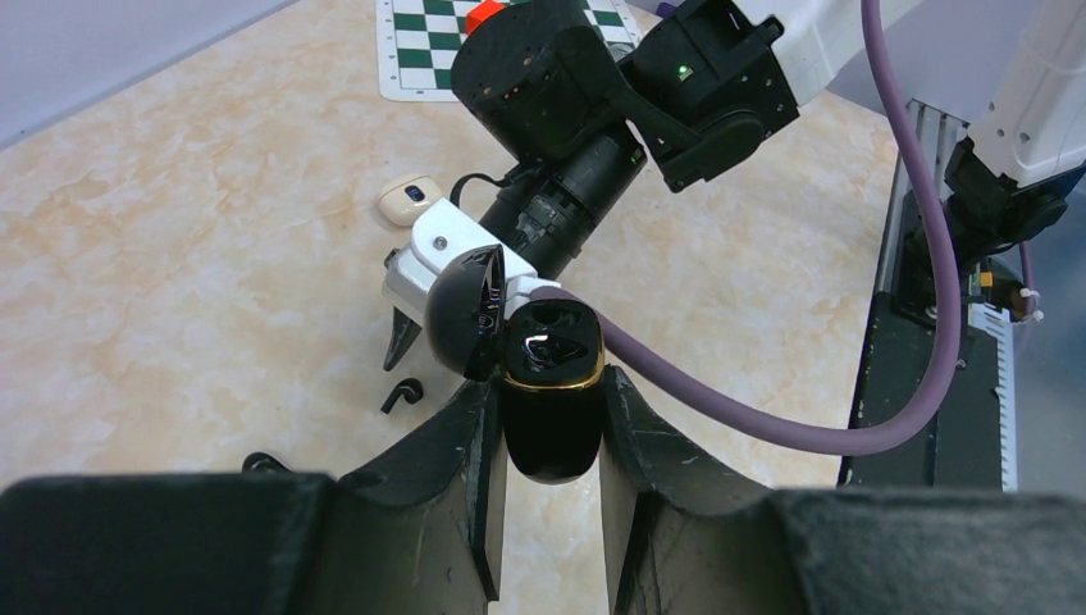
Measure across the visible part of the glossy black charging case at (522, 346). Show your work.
True span ≈ 5.6 cm
Edges: (458, 258), (598, 449)
Span in the image = √((598 - 458)² + (449 - 258)²) = 237 px
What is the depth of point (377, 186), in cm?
49.5
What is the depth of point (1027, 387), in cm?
48.9
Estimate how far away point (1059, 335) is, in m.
0.54
